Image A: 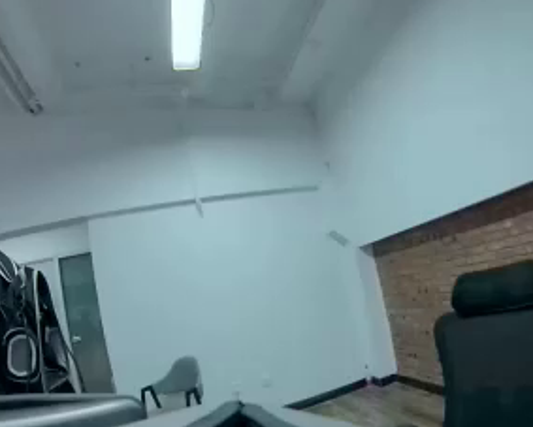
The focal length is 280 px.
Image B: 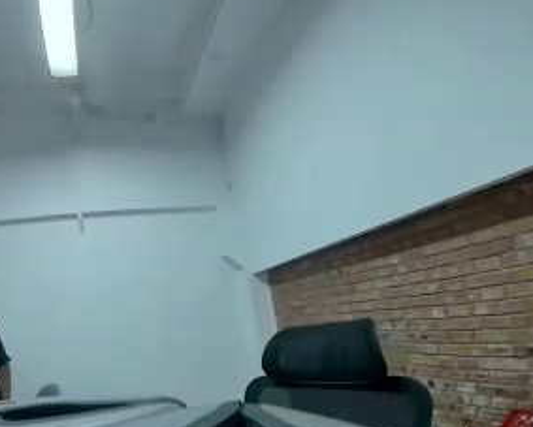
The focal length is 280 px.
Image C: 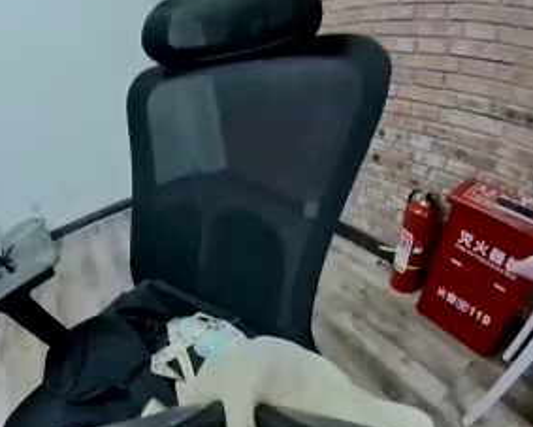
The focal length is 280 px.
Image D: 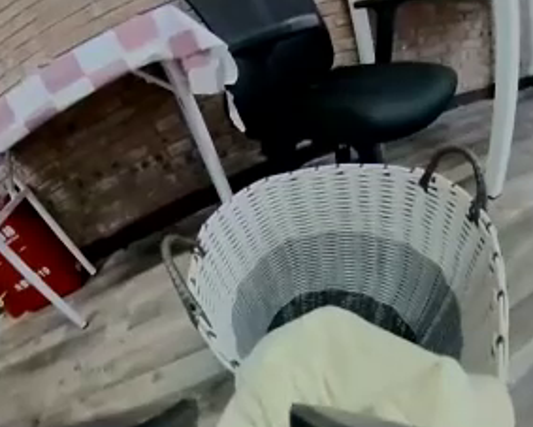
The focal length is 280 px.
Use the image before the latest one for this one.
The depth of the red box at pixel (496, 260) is 0.7 metres.
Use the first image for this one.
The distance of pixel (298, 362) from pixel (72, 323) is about 3.0 metres.
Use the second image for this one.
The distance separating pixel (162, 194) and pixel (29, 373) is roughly 1.8 metres.
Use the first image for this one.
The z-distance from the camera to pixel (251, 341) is 2.2 metres.
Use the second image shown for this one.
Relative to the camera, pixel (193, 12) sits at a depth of 1.9 metres.
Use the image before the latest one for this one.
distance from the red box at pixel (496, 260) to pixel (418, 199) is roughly 0.4 metres
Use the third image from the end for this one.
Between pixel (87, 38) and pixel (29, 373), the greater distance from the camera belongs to pixel (87, 38).
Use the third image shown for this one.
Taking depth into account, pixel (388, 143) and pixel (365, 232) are 0.5 metres apart.
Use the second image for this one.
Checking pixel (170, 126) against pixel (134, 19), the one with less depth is pixel (134, 19).
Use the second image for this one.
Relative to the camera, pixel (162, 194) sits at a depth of 2.4 metres.
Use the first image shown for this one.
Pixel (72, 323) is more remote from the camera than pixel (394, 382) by 0.8 metres.
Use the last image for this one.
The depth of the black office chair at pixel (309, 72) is 0.9 metres.
